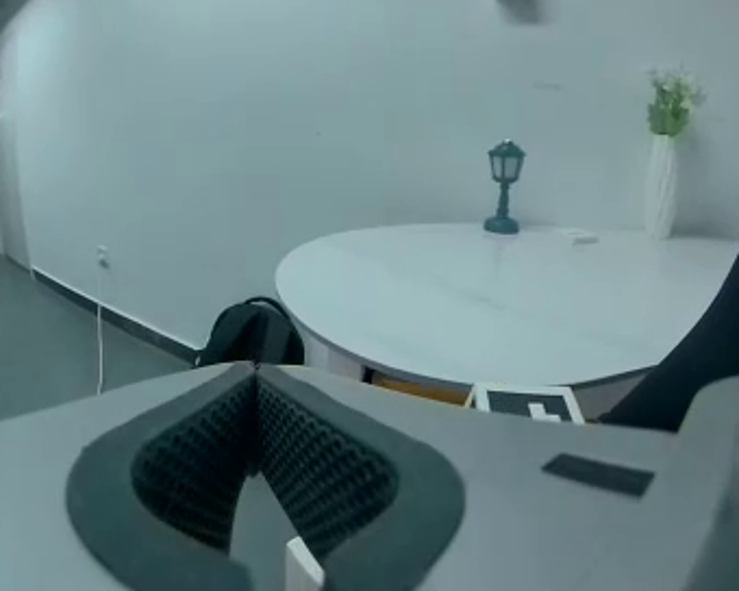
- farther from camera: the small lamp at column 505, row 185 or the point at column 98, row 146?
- the point at column 98, row 146
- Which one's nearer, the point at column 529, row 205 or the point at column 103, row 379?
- the point at column 529, row 205
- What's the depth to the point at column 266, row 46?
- approximately 75.0 cm
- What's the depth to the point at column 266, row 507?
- approximately 87.0 cm
